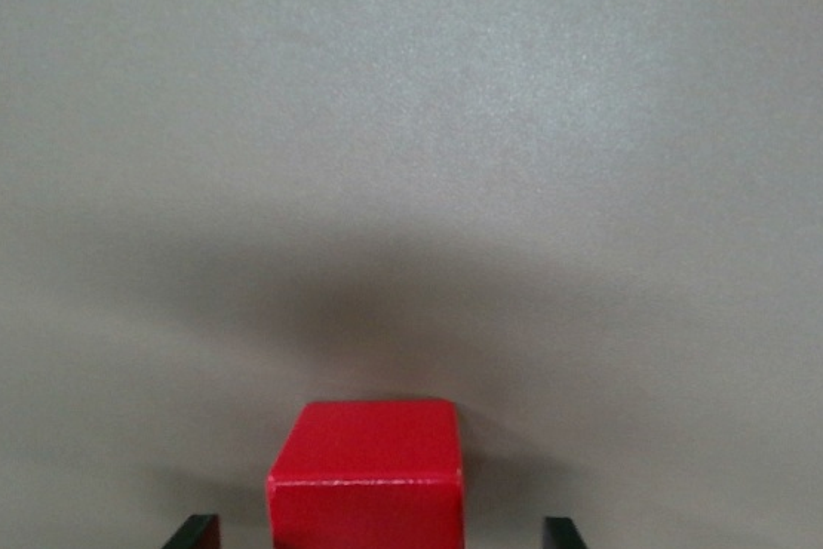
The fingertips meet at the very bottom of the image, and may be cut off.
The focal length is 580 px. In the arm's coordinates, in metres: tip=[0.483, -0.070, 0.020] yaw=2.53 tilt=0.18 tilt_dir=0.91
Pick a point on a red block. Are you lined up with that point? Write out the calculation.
Red block: at (369, 524)
Going straight down, the gripper lands at: (382, 532)
Gap right in the picture: about -0.001 m
Gap up in the picture: about 0.016 m
Picture right, in the arm's axes = (cos(yaw), sin(yaw)) = (cos(2.53), sin(2.53)) = (-0.819, 0.574)
Picture up, in the arm's axes = (-sin(yaw), cos(yaw)) = (-0.574, -0.819)
Move = gap right * picture right + gap up * picture up = -0.001 * (-0.819, 0.574) + 0.016 * (-0.574, -0.819) = (-0.008, -0.014) m
Goal = tip + move = (0.483, -0.070) + (-0.008, -0.014) = (0.475, -0.084) m
Length of the move = sqrt((-0.008)^2 + (-0.014)^2) = 0.016 m
Lined up (within 0.02 m)? 0.016 < 0.02, so yes
